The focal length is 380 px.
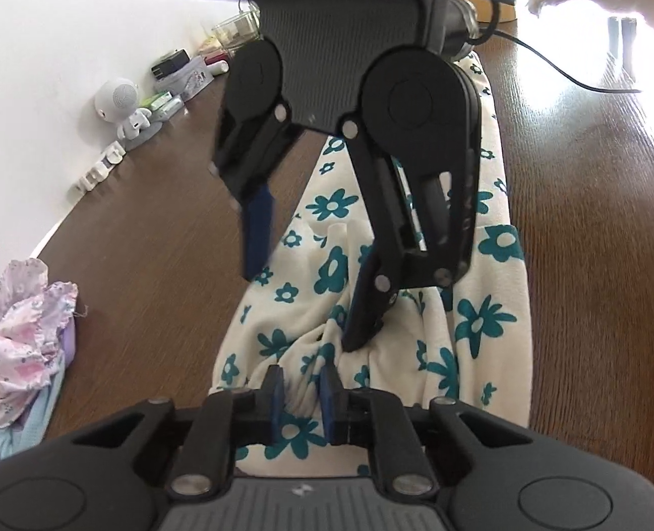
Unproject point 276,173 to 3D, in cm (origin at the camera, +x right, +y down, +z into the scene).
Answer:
(-4.7, -8.7, 34.7)

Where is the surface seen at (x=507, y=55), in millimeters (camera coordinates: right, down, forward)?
(238, -276, 392)

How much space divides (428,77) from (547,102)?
28.1 centimetres

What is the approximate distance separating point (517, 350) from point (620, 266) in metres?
0.113

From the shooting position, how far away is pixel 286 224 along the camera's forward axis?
292 millimetres

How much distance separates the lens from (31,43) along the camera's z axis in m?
0.396

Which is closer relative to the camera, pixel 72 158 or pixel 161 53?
pixel 72 158

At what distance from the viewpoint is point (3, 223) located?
1.380 ft

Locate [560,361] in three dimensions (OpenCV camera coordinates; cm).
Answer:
(11.9, 4.6, 15.9)

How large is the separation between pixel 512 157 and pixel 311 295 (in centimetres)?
19.7

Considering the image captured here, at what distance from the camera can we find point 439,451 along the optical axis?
0.083 meters

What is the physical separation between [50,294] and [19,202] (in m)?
0.304

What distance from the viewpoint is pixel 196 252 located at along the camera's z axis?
30.8 cm

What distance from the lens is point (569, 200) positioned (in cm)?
22.0

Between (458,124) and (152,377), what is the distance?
0.787ft

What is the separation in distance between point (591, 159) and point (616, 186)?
36 mm

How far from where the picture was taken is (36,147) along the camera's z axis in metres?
0.456

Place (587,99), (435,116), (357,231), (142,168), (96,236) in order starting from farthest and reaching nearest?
(142,168)
(96,236)
(587,99)
(357,231)
(435,116)

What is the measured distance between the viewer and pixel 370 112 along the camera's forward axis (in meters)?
0.134

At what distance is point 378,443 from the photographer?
0.076 m

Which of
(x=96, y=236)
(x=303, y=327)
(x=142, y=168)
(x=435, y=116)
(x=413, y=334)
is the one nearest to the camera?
(x=435, y=116)

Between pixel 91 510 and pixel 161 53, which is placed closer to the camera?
pixel 91 510

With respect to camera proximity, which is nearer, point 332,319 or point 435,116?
point 435,116
